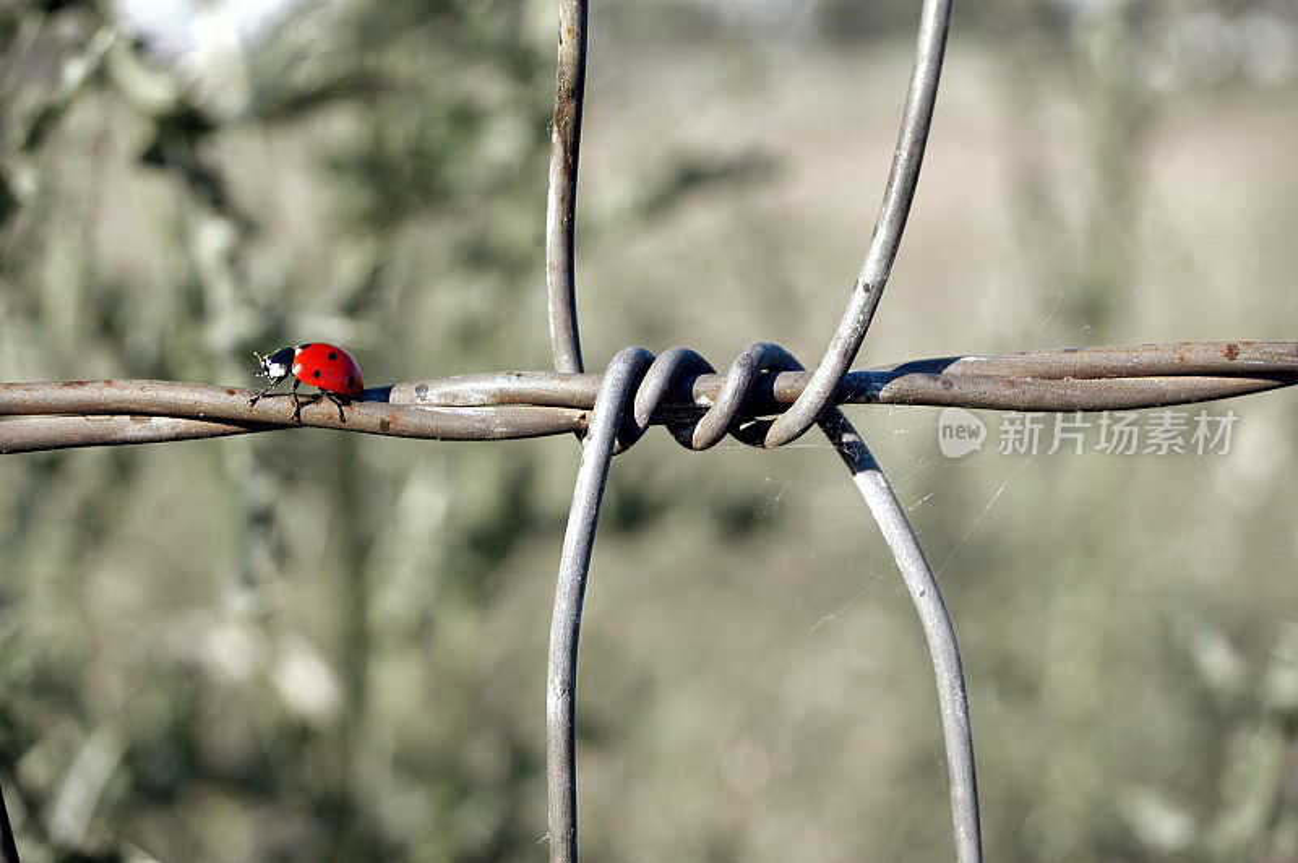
At what distance from the camera does the red ladybug at pixel (313, 373) appear? Tell me briefly.
It's roughly 0.111m from the lens.
how about the twisted wire knot at pixel (706, 419), is it farther than 0.22m from the camera
no
Need depth of the spot at (641, 401) from the camera. Tell me briefly.
It's about 0.097m away.
For this image, determine the depth of the spot at (915, 391). Tell me briefly.
The camera is 0.104m from the spot at (915, 391).
depth of the spot at (322, 377)
Tell me briefly.
Looks like 0.111m.
Based on this photo, what's the distance between the red ladybug at pixel (313, 373) and the spot at (915, 391)? Tell me briefly.
They're about 0.045m apart.
